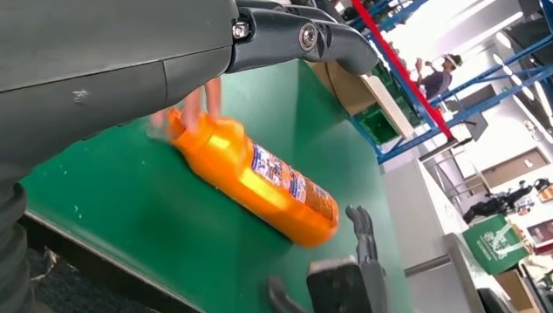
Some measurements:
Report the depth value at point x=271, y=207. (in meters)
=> That's 0.452 m.
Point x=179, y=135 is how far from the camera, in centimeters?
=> I'd estimate 39.7 cm.
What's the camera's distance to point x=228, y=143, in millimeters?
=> It's 408 mm away.
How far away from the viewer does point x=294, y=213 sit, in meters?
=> That's 0.463 m.
